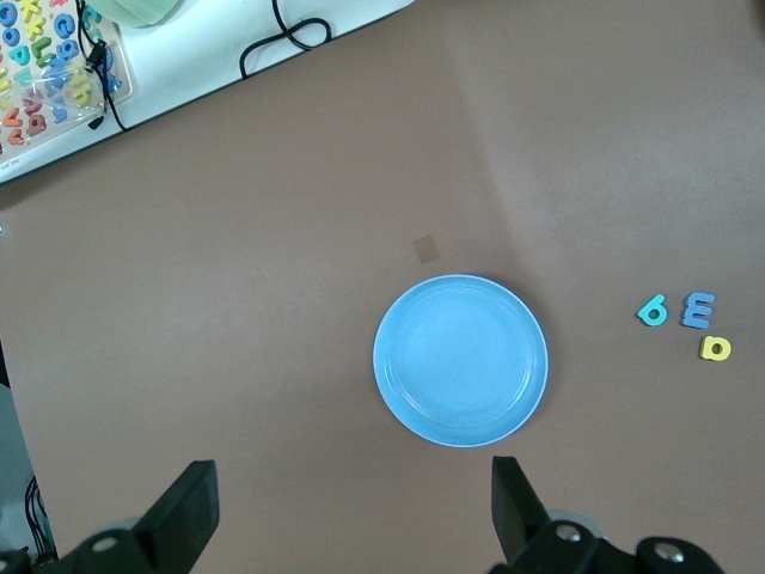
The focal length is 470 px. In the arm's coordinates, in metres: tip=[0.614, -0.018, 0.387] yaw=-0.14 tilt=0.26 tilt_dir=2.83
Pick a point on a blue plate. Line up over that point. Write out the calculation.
Blue plate: at (460, 349)
Where the gripper would land: (462, 329)
Gap right in the image ≈ -0.002 m
Gap up in the image ≈ -0.023 m
Image right, in the arm's axes = (cos(yaw), sin(yaw)) = (cos(-0.14), sin(-0.14)) = (0.990, -0.140)
Image up, in the arm's axes = (-sin(yaw), cos(yaw)) = (0.140, 0.990)
Move = gap right × image right + gap up × image up = -0.002 × (0.990, -0.140) + (-0.023) × (0.140, 0.990) = (-0.005, -0.022) m
New position = tip + move = (0.614, -0.018) + (-0.005, -0.022) = (0.609, -0.040) m
Distance to move = √((-0.005)² + (-0.022)²) = 0.023 m
Already lined up (within 0.02 m)? 0.023 ≥ 0.02, so no
